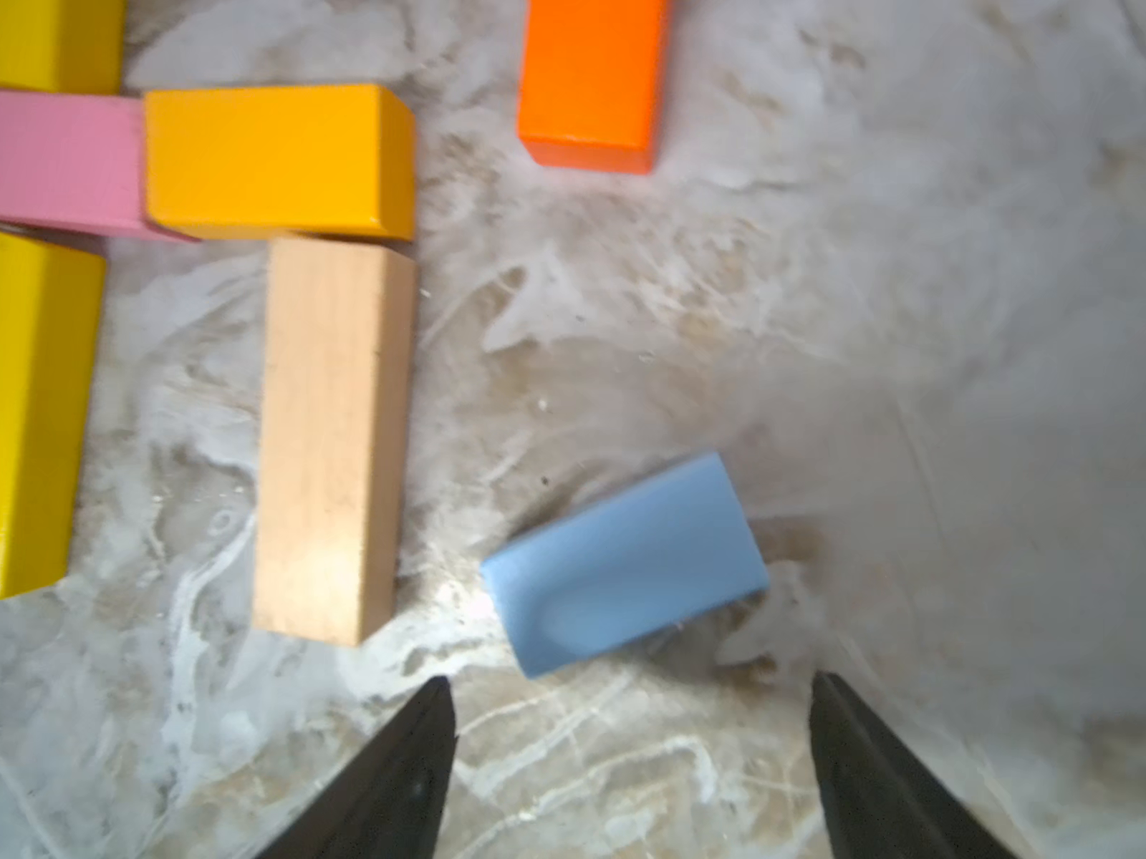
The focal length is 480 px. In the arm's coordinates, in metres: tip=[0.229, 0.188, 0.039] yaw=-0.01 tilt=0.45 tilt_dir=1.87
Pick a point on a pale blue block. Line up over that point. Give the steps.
Pale blue block: at (624, 555)
Going straight down, the gripper lands at: (653, 637)
Error right in the picture ≈ -0.005 m
Error up in the picture ≈ 0.024 m
Picture right, in the arm's axes = (cos(yaw), sin(yaw)) = (cos(-0.01), sin(-0.01)) = (1.000, -0.010)
Picture up, in the arm's axes = (-sin(yaw), cos(yaw)) = (0.010, 1.000)
Move = error right × picture right + error up × picture up = -0.005 × (1.000, -0.010) + 0.024 × (0.010, 1.000) = (-0.005, 0.024) m
Goal = tip + move = (0.229, 0.188) + (-0.005, 0.024) = (0.224, 0.212) m
Distance to move = √((-0.005)² + 0.024²) = 0.025 m
Lined up before moving (within 0.02 m)? 0.025 ≥ 0.02, so no
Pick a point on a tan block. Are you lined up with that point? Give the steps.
Tan block: at (331, 439)
Going straight down, the gripper lands at: (653, 637)
Error right in the picture ≈ -0.075 m
Error up in the picture ≈ 0.046 m
Picture right, in the arm's axes = (cos(yaw), sin(yaw)) = (cos(-0.01), sin(-0.01)) = (1.000, -0.010)
Picture up, in the arm's axes = (-sin(yaw), cos(yaw)) = (0.010, 1.000)
Move = error right × picture right + error up × picture up = -0.075 × (1.000, -0.010) + 0.046 × (0.010, 1.000) = (-0.075, 0.047) m
Goal = tip + move = (0.229, 0.188) + (-0.075, 0.047) = (0.154, 0.235) m
Distance to move = √((-0.075)² + 0.047²) = 0.089 m
Lined up (within 0.02 m)? 0.089 ≥ 0.02, so no
